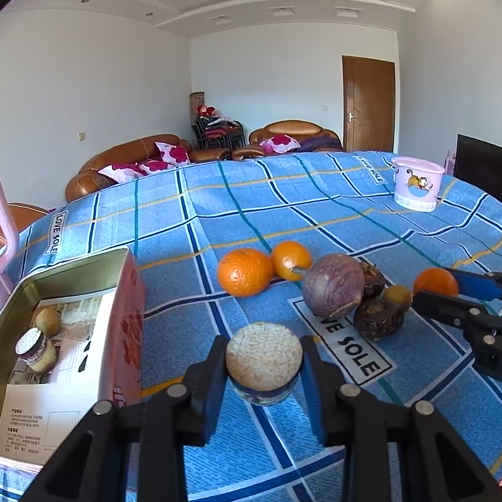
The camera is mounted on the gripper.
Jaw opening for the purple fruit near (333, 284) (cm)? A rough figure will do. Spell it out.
four centimetres

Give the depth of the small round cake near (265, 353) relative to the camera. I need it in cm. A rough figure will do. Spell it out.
eleven centimetres

